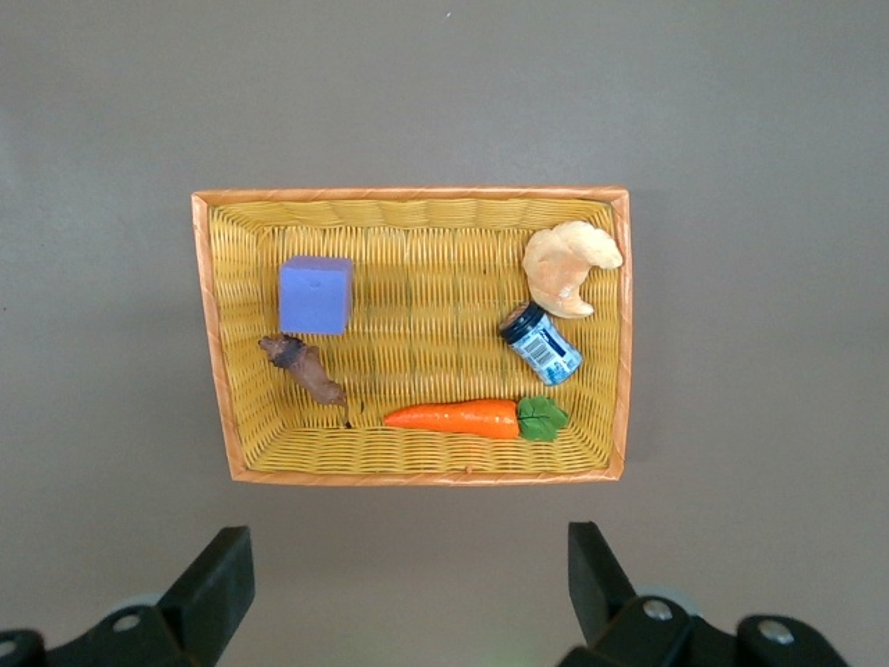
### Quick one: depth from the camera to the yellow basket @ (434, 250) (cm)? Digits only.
54.2

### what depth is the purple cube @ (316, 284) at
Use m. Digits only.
0.495

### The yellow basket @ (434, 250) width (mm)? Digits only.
394

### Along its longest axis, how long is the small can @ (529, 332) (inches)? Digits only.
3.2

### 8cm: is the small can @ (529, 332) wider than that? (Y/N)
N

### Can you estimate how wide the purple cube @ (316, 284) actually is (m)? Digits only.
0.066

